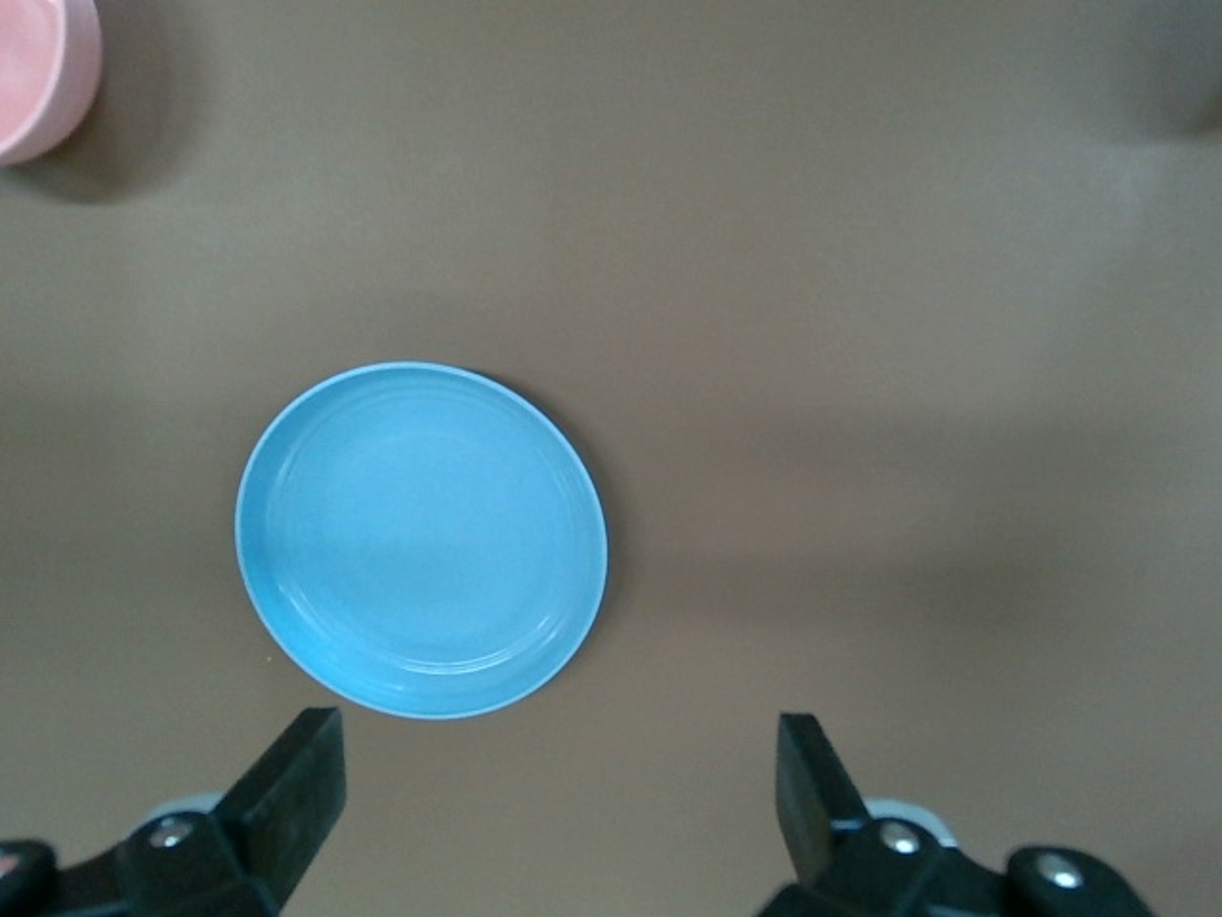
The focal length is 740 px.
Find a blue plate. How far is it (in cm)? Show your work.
Position in the image: (422, 533)
Edge pixels: (237, 540), (606, 540)
Size in pixels = 606 - 237 = 369 px
Real size ~ 20.0 cm
Distance = focal length * real size / size in pixels = 740 * 20.0 / 369 = 40.1 cm
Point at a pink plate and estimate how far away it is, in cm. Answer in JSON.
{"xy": [62, 52], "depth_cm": 31.3}
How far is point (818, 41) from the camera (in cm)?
35.1
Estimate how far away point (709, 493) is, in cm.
40.2
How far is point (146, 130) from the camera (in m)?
0.37
